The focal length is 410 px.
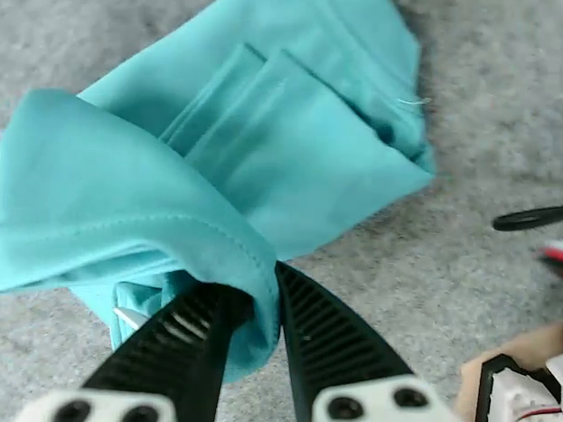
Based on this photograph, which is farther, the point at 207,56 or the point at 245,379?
the point at 245,379

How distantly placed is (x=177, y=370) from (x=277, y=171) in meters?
0.117

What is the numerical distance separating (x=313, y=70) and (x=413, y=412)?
0.481 ft

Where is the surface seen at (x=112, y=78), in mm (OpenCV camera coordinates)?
(-73, -58, 177)

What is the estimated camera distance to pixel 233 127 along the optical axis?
0.183 metres

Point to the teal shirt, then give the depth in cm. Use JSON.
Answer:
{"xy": [293, 145], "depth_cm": 18.6}

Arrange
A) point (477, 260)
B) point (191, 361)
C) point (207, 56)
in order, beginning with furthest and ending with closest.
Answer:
point (477, 260), point (207, 56), point (191, 361)

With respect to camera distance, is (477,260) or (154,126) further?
(477,260)

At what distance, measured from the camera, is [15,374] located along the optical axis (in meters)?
0.251

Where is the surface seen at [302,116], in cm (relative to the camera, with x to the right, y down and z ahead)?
(0.9, -4.3, 18.4)

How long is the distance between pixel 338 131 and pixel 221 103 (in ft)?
0.176

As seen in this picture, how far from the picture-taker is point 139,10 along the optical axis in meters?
0.180

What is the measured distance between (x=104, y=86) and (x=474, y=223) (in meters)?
0.190

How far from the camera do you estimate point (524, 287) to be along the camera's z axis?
9.00 inches

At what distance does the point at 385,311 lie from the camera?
0.233 meters

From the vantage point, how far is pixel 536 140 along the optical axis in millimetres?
200

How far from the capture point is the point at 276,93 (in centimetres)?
18.0

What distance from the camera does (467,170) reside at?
20.5 centimetres
